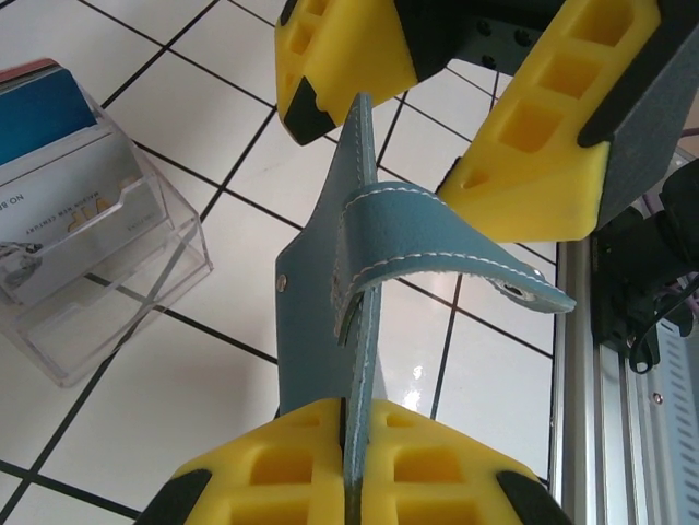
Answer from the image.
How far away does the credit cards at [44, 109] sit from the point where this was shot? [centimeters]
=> approximately 20.7 cm
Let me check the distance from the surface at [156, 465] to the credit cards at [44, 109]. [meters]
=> approximately 0.186 m
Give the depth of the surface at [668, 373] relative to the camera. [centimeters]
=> approximately 40.5 cm
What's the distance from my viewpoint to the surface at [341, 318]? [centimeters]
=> approximately 8.4 cm
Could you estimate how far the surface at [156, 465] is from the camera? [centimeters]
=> approximately 22.3 cm
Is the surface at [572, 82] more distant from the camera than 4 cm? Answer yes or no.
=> yes
